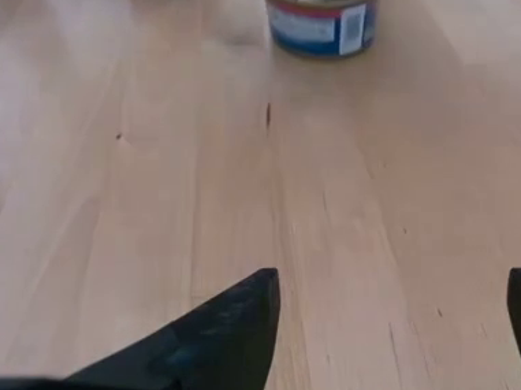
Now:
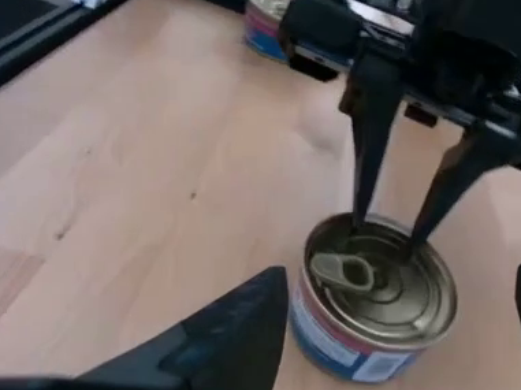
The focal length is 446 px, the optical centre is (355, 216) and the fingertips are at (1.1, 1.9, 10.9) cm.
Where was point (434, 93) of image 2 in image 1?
out of view
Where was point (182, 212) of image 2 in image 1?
[113, 158]
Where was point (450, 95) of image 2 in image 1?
out of view
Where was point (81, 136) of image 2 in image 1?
out of view
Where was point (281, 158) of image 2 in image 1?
[200, 69]
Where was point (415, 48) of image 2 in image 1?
out of view
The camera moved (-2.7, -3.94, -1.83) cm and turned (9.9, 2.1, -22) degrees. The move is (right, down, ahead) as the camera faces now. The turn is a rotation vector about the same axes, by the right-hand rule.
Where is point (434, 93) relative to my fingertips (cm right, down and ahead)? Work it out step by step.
Match in image 1: out of view, so can't triangulate
Estimated depth ≈ 24.5 cm
Right of the camera = (x − centre x) × depth ÷ focal length = (434 − 355) × 24.5 ÷ 446 = 4.3 cm
Down from the camera = (y − centre y) × depth ÷ focal length = (93 − 216) × 24.5 ÷ 446 = -6.8 cm
From the fingertips = (right, down, depth) − fingertips = (4.3, -6.8, 24.5) − (1.1, 1.9, 10.9) = (3.2, -8.7, 13.6) cm
Between the fingers? no
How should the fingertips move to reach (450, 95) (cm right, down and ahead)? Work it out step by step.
Match in image 1: out of view, so can't triangulate
Estimated depth ≈ 24.4 cm
Right of the camera = (x − centre x) × depth ÷ focal length = (450 − 355) × 24.4 ÷ 446 = 5.2 cm
Down from the camera = (y − centre y) × depth ÷ focal length = (95 − 216) × 24.4 ÷ 446 = -6.6 cm
From the fingertips = (right, down, depth) − fingertips = (5.2, -6.6, 24.4) − (1.1, 1.9, 10.9) = (4.1, -8.5, 13.5) cm
Between the fingers? no
